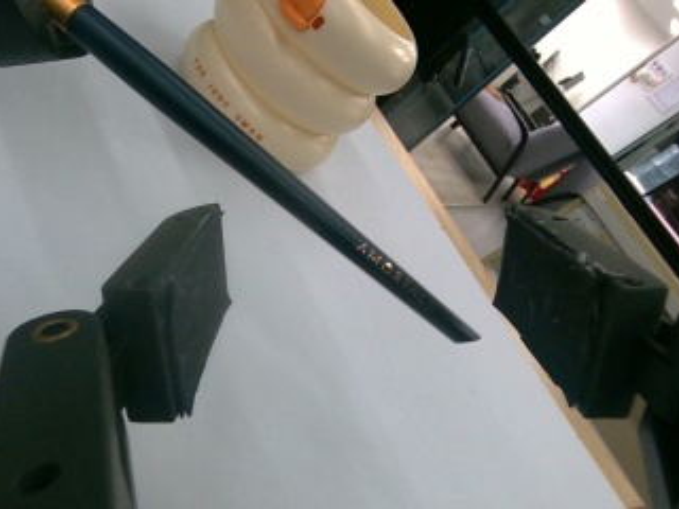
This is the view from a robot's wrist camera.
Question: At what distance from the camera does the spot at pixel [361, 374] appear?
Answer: 22.5 cm.

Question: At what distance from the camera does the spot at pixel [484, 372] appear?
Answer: 31.6 cm.

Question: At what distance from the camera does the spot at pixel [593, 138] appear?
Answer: 100.3 cm.

